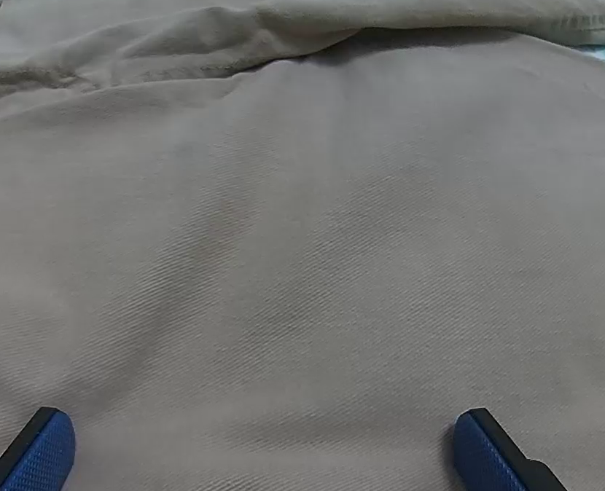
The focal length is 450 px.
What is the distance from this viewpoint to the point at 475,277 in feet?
0.413

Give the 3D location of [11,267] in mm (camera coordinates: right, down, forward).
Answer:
(-86, 5, 113)

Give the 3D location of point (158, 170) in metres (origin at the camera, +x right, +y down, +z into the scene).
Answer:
(-0.047, -0.026, 0.142)

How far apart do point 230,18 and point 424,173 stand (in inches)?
4.24

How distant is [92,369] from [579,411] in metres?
0.130

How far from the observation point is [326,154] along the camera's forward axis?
15.4 centimetres

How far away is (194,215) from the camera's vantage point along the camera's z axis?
132 mm

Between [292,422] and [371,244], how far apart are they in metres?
0.059

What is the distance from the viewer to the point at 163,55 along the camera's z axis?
7.01 inches

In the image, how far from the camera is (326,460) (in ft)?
0.304

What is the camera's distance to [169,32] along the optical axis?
7.01 inches

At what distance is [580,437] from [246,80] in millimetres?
173

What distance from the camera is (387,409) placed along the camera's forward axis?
101mm

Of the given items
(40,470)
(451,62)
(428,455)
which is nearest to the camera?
(40,470)

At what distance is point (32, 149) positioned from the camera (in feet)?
0.471

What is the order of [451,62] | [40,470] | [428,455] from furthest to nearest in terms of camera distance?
1. [451,62]
2. [428,455]
3. [40,470]

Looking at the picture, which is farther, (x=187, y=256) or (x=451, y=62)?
(x=451, y=62)

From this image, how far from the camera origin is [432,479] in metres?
0.090

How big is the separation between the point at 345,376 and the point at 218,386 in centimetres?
3.1

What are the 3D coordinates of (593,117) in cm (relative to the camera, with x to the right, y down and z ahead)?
(14.1, -6.4, 17.7)

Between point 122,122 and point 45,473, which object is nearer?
point 45,473

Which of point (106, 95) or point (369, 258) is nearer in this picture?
point (369, 258)

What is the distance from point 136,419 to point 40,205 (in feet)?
0.260
